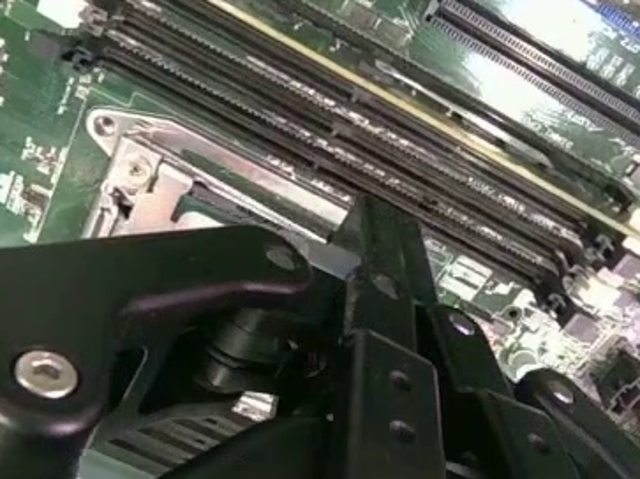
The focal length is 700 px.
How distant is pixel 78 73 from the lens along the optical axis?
0.168 meters

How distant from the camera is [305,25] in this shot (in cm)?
17.1

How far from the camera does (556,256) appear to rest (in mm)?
191

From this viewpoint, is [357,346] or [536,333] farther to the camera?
[536,333]

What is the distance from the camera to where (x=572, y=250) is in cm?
18.9

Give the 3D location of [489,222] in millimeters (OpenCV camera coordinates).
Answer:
(46, -4, 189)

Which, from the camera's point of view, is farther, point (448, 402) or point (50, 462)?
point (448, 402)

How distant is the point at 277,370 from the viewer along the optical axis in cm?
11.0

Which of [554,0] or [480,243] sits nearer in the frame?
[554,0]

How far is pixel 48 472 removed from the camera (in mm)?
69

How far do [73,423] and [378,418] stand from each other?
3.4 centimetres

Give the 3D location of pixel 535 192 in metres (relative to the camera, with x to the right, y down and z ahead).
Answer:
(0.057, -0.012, 0.186)

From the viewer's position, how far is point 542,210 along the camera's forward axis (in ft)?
0.610

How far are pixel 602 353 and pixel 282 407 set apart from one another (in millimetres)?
140

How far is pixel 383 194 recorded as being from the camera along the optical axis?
18.8 centimetres

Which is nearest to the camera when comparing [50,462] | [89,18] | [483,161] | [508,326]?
[50,462]

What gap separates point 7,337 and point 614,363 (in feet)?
0.619

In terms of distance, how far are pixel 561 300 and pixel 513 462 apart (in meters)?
0.110

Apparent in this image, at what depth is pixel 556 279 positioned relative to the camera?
0.193m

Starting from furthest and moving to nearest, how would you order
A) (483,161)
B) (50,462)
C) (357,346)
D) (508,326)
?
(508,326)
(483,161)
(357,346)
(50,462)

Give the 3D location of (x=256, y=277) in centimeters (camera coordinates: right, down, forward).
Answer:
(-0.9, 0.6, 10.3)

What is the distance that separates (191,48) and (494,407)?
4.69 inches

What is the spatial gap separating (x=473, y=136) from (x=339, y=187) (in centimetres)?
3.7
